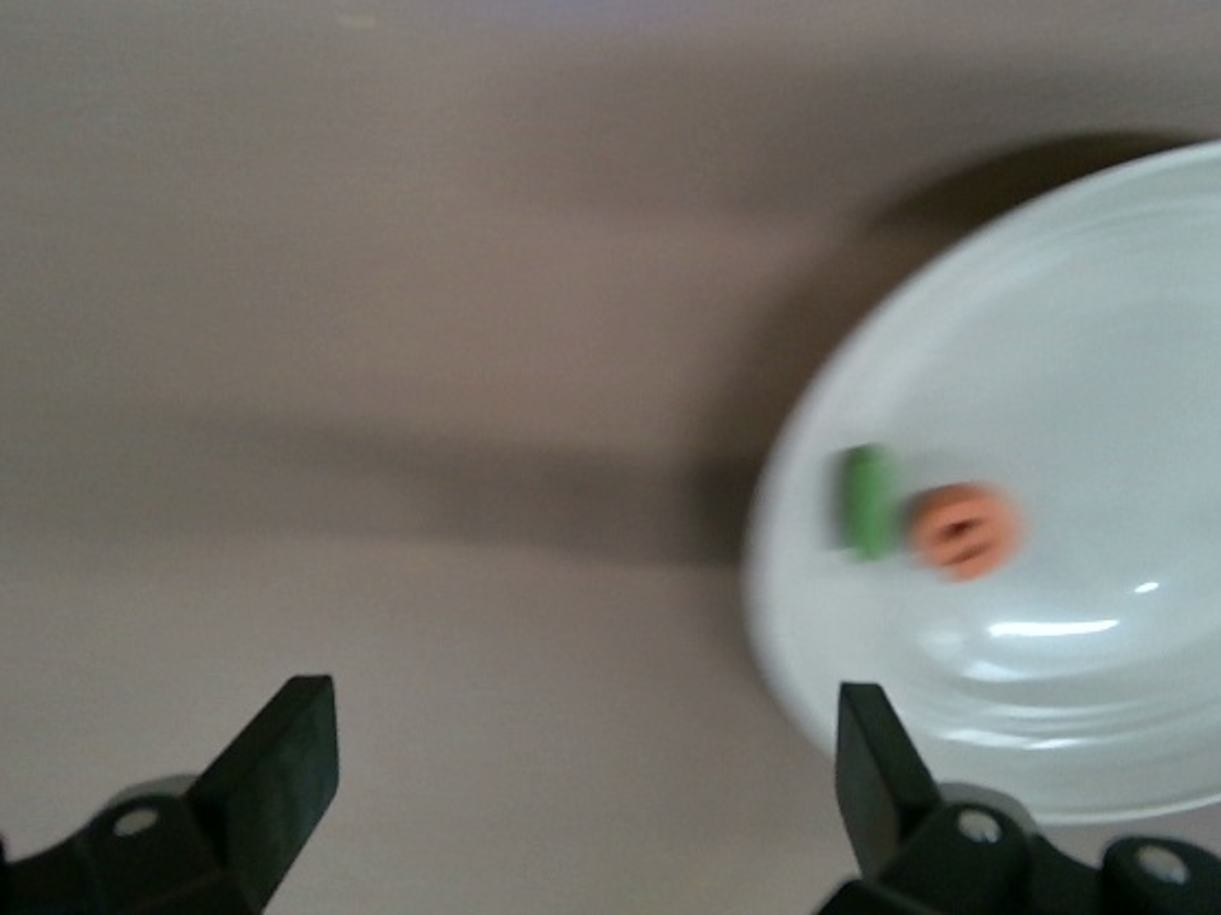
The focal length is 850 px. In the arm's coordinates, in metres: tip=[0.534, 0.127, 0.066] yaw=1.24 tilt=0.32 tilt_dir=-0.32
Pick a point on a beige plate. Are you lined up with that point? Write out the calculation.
Beige plate: at (1171, 737)
Spot straight below the gripper: (606, 498)
Offset right in the image: about 0.168 m
Offset up in the image: about -0.079 m
Image right, in the arm's axes = (cos(yaw), sin(yaw)) = (cos(1.24), sin(1.24)) = (0.325, 0.946)
Image up, in the arm's axes = (-sin(yaw), cos(yaw)) = (-0.946, 0.325)
Move = offset right * image right + offset up * image up = 0.168 * (0.325, 0.946) + (-0.079) * (-0.946, 0.325) = (0.129, 0.133) m
Target = tip + move = (0.534, 0.127) + (0.129, 0.133) = (0.663, 0.260) m
Distance to move = sqrt(0.129^2 + 0.133^2) = 0.185 m
Lined up (within 0.02 m)? 0.185 >= 0.02, so no
